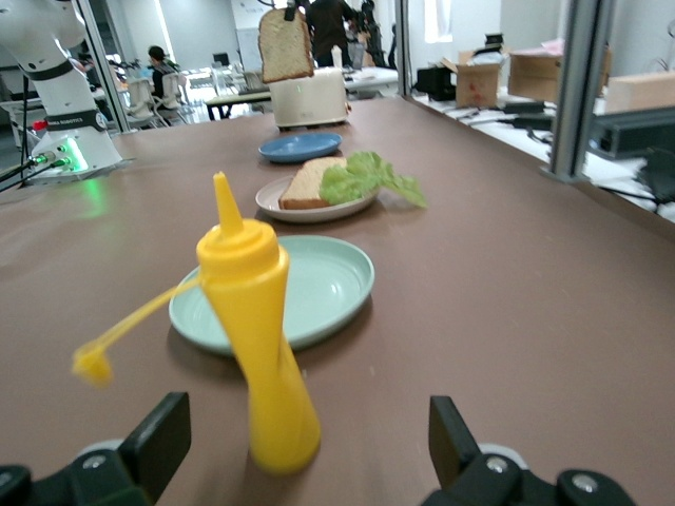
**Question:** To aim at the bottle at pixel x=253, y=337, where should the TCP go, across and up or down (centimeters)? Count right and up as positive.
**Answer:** -3.1, 1.5

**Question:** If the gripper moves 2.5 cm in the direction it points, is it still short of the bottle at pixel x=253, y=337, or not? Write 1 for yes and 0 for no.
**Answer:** 1

